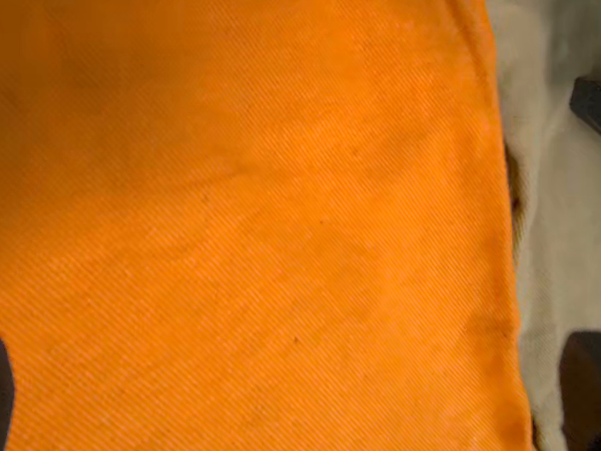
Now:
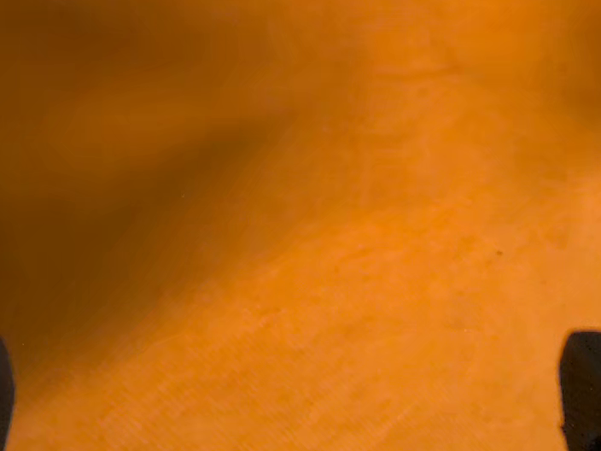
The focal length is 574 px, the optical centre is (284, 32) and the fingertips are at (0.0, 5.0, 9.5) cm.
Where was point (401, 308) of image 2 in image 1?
[195, 416]
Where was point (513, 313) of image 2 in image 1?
[314, 396]
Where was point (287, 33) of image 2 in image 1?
[53, 163]
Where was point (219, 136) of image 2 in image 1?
out of view
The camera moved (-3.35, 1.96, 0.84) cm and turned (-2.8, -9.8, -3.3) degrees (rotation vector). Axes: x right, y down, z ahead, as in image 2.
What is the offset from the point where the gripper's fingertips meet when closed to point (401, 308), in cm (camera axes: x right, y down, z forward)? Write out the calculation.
Same point in image 1: (195, 416)
Lens distortion: small
Corrected for the turn = (195, 416) rotated by (2.8, 9.8, 3.3) degrees = (275, 369)
Shift in x = 275 - 401 = -126 px
Pixels from centre = 275 - 284 = -9 px
Depth = (focal length * move right - pixels from centre * move ahead) / shift = (574 * (-3.35) - (-9) * 0.84) / (-126) = (-1922.9 - (-7.56)) / (-126) = -1915.34 / (-126) = 15.2 cm
Right of the camera: about 3.1 cm
Down from the camera: about 6.8 cm
From the fingertips = (right, down, depth) - fingertips = (3.1, 6.8, 15.2) - (0.0, 5.0, 9.5) = (3.1, 1.8, 5.7) cm
Between the fingers? no
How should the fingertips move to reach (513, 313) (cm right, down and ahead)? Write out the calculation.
Same point in image 1: (314, 396)
Lens distortion: small
Corrected for the turn = (314, 396) rotated by (2.8, 9.8, 3.3) degrees = (392, 369)
Shift in x = 392 - 513 = -121 px
Pixels from centre = 392 - 284 = 108 px
Depth = (focal length * move right - pixels from centre * move ahead) / shift = (574 * (-3.35) - 108 * 0.84) / (-121) = (-1922.9 - 90.72) / (-121) = -2013.62 / (-121) = 16.6 cm
Right of the camera: about 6.6 cm
Down from the camera: about 7.6 cm
From the fingertips = (right, down, depth) - fingertips = (6.6, 7.6, 16.6) - (0.0, 5.0, 9.5) = (6.6, 2.6, 7.1) cm
Between the fingers? no
